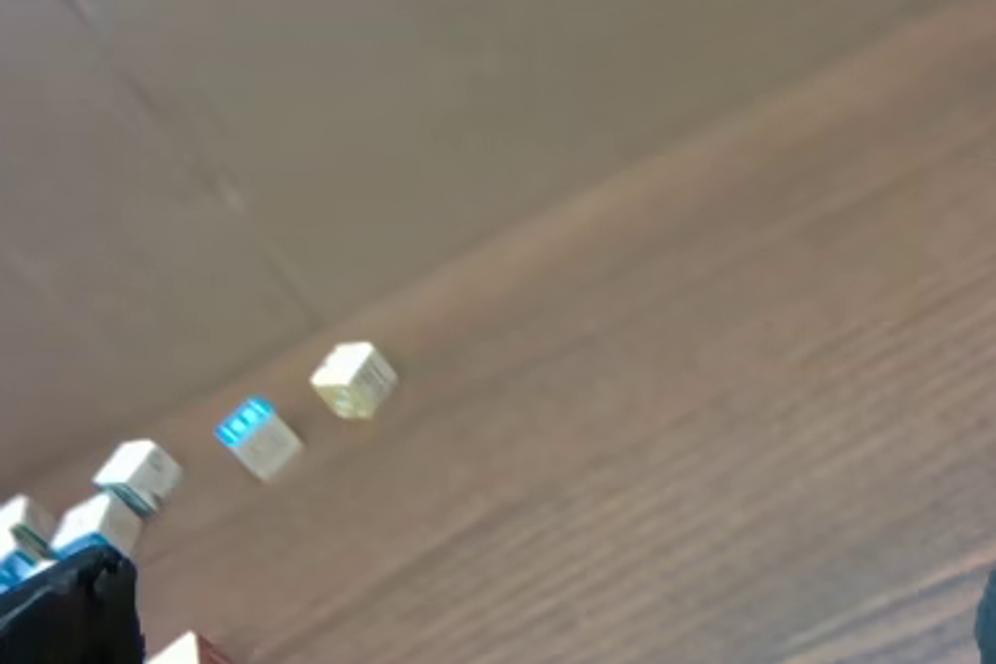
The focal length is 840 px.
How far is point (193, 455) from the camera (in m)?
0.537
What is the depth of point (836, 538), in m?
0.285
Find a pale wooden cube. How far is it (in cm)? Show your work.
Pixel: (354, 379)
Edge pixels: (331, 405), (380, 355)
Span in pixels = sqrt((380 - 331)^2 + (405 - 355)^2) = 70 px
Real span ≈ 3.9 cm
Depth = focal length * real span / span in pixels = 840 * 3.9 / 70 = 46.8 cm
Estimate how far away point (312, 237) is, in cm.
57.1
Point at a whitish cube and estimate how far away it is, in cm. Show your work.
Pixel: (138, 475)
Edge pixels: (112, 454), (165, 496)
Span in pixels = sqrt((165 - 112)^2 + (496 - 454)^2) = 68 px
Real span ≈ 4.1 cm
Depth = focal length * real span / span in pixels = 840 * 4.1 / 68 = 50.6 cm
